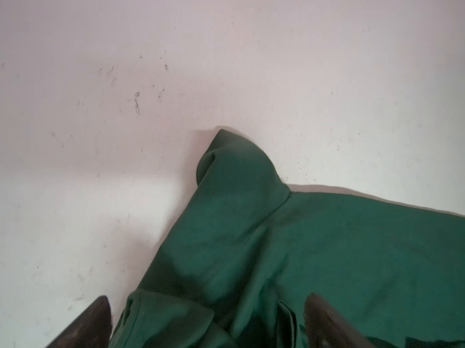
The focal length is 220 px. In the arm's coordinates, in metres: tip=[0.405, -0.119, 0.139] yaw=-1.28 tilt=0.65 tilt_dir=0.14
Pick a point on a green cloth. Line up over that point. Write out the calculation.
Green cloth: pixel (415, 272)
Where the gripper would land: (187, 264)
Gap right in the picture ≈ 0.249 m
Gap up in the picture ≈ -0.014 m
Picture right, in the arm's axes = (cos(yaw), sin(yaw)) = (cos(-1.28), sin(-1.28)) = (0.287, -0.958)
Picture up, in the arm's axes = (-sin(yaw), cos(yaw)) = (0.958, 0.287)
Move = gap right × picture right + gap up × picture up = 0.249 × (0.287, -0.958) + (-0.014) × (0.958, 0.287) = (0.058, -0.243) m
Goal = tip + move = (0.405, -0.119) + (0.058, -0.243) = (0.463, -0.362) m
Distance to move = √(0.058² + (-0.243)²) = 0.250 m
Already lined up (within 0.02 m)? 0.250 ≥ 0.02, so no
